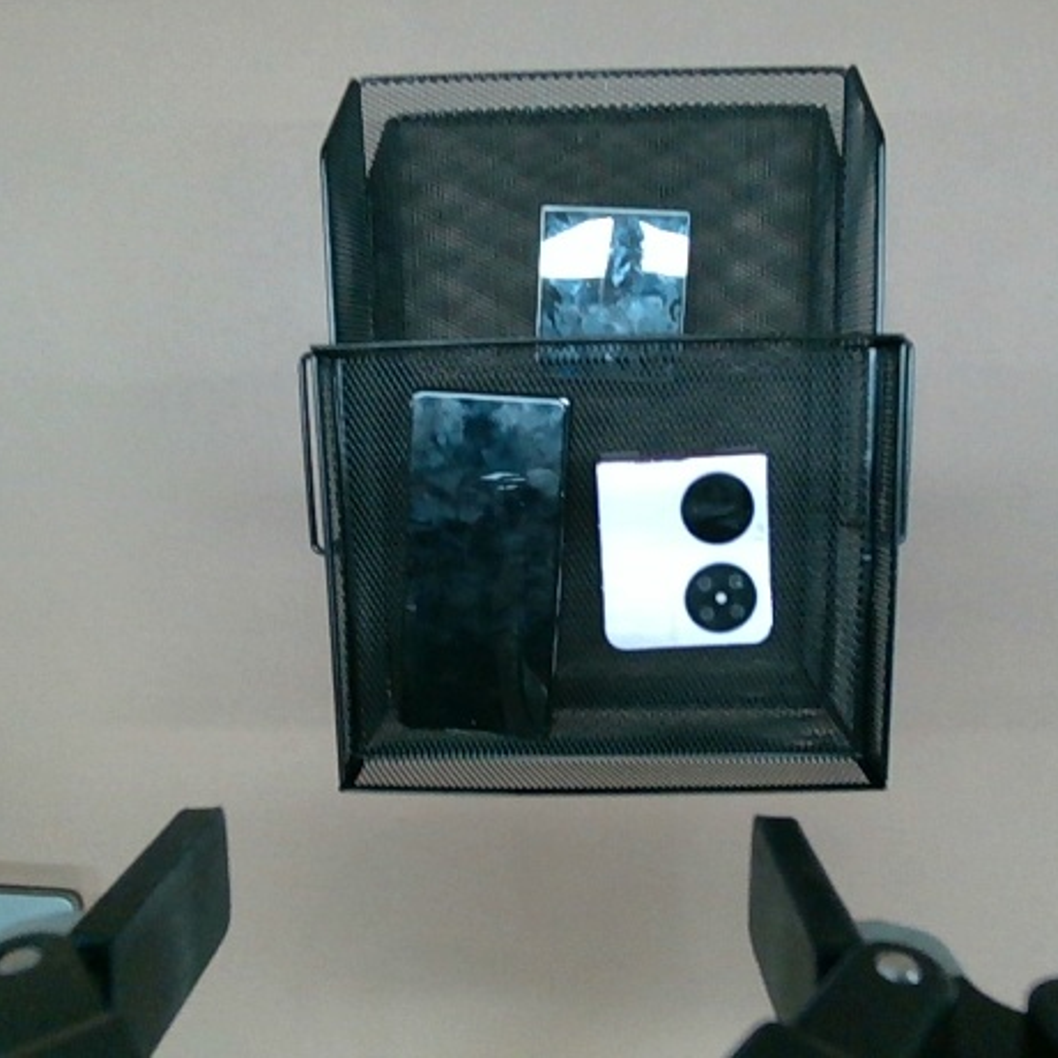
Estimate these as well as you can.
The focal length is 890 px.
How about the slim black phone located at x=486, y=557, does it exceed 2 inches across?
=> Yes.
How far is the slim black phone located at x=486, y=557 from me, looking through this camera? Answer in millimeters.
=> ~413 millimeters.
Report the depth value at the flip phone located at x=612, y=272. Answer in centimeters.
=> ~50.0 centimeters.
